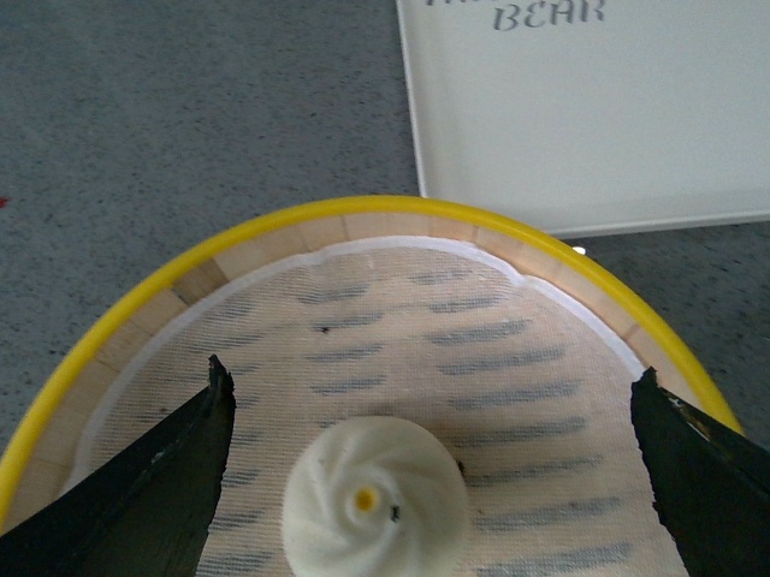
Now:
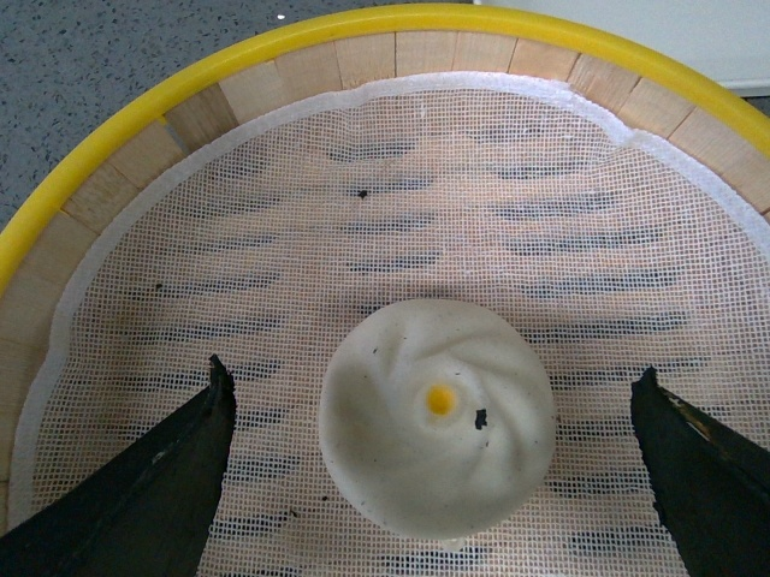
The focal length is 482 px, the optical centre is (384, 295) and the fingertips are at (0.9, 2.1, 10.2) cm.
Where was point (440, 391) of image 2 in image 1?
[365, 492]
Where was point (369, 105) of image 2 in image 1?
[329, 261]
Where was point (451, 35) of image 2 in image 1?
[383, 215]
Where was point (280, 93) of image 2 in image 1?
[260, 258]
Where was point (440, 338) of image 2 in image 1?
[370, 450]
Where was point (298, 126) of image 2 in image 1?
[275, 279]
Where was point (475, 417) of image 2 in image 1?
[391, 512]
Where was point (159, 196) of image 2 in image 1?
[166, 339]
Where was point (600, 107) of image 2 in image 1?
[500, 259]
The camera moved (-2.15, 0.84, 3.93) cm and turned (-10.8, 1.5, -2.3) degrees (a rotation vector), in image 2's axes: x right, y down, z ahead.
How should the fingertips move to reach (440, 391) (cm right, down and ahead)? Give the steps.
Same point in image 1: (365, 492)
Lens distortion: small
With the camera's turn undone = (365, 492) rotated by (10.8, -1.5, 2.3) degrees = (348, 392)
Shift in x = 348 - 440 = -92 px
Pixels from centre = 348 - 384 = -36 px
Depth = (focal length · move right - pixels from centre · move ahead) / shift = (482 · (-2.15) - (-36) · 3.93) / (-92) = (-1036.3 - (-141.48)) / (-92) = -894.82 / (-92) = 9.7 cm
Right of the camera = (x - centre x) · depth / focal length = (440 - 384) · 9.7 / 482 = 1.1 cm
Down from the camera = (y - centre y) · depth / focal length = (391 - 295) · 9.7 / 482 = 1.9 cm
Offset = (right, down, depth) - fingertips = (1.1, 1.9, 9.7) - (0.9, 2.1, 10.2) = (0.2, -0.2, -0.5) cm
Would closing now pinch that exact spot? yes
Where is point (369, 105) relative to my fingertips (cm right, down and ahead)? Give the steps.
Same point in image 1: (329, 261)
Lens distortion: small
With the camera's turn undone = (329, 261) rotated by (10.8, -1.5, 2.3) degrees = (317, 165)
Shift in y = 165 - 105 = 60 px
Pixels from centre = 165 - 295 = -130 px
Depth = (focal length · move down - pixels from centre · move ahead) / shift = (482 · 0.84 - (-130) · 3.93) / 60 = (404.88 - (-510.9)) / 60 = 915.78 / 60 = 15.3 cm
Right of the camera = (x - centre x) · depth / focal length = (369 - 384) · 15.3 / 482 = -0.5 cm
Down from the camera = (y - centre y) · depth / focal length = (105 - 295) · 15.3 / 482 = -6.0 cm
Offset = (right, down, depth) - fingertips = (-0.5, -6.0, 15.3) - (0.9, 2.1, 10.2) = (-1.4, -8.1, 5.1) cm
Would closing now pinch that exact spot? no
